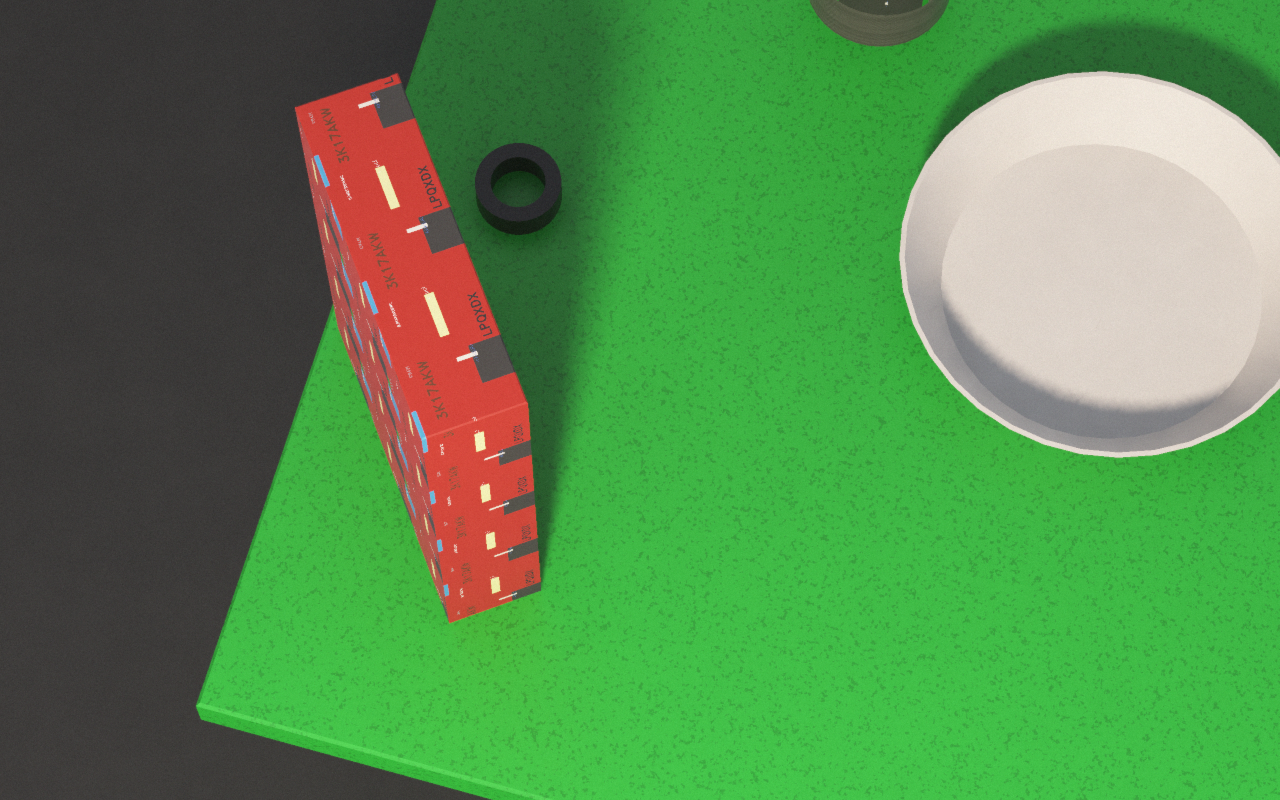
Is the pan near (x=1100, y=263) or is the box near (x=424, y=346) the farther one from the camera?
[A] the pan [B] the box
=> [A] the pan
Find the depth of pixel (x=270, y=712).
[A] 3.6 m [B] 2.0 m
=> [B] 2.0 m
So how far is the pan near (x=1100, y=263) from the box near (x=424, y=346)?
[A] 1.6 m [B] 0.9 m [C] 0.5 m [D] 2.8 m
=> [C] 0.5 m
